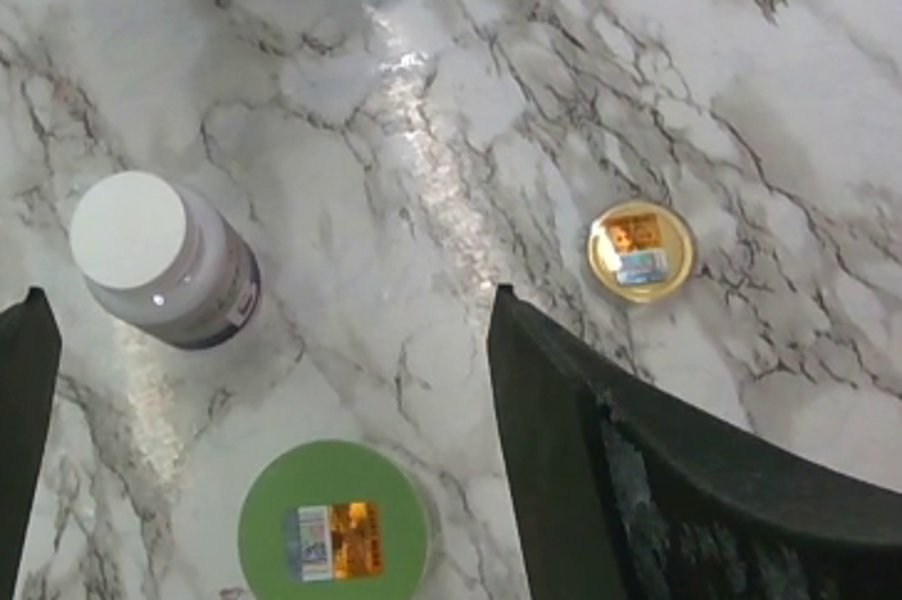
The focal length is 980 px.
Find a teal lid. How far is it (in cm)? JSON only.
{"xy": [333, 536], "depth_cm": 24.8}
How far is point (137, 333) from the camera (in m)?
0.39
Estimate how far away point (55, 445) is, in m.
0.38
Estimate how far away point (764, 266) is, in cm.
35.3
